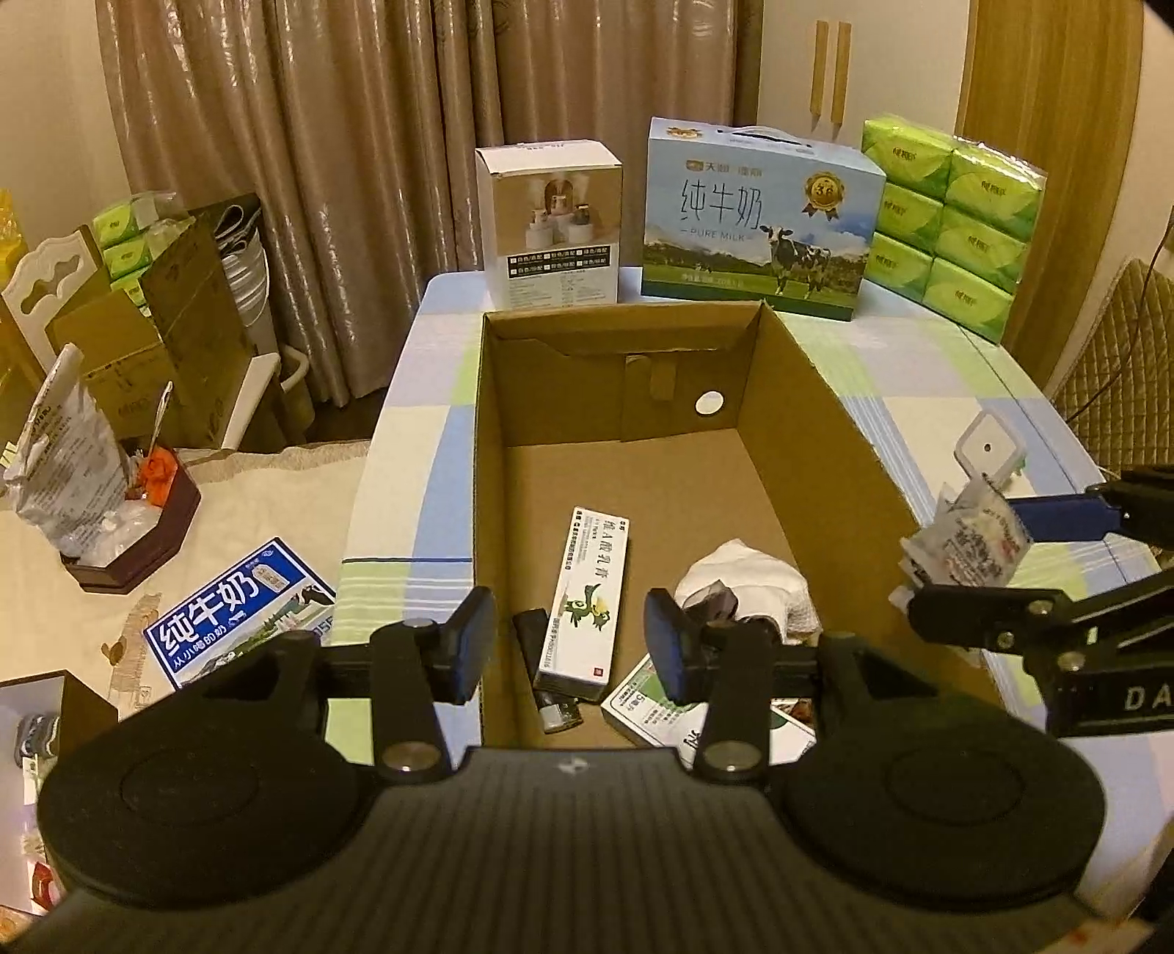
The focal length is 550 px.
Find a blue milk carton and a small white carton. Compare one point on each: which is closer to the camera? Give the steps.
Blue milk carton: at (748, 213), depth ≈ 54.3 cm
Small white carton: at (580, 630), depth ≈ 30.2 cm
Comparison: 30.2 < 54.3
Closer: small white carton
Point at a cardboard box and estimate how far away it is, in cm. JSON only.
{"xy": [548, 200], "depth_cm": 49.0}
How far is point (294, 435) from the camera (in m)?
1.39
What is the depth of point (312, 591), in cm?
56.4
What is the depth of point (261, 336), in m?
1.31
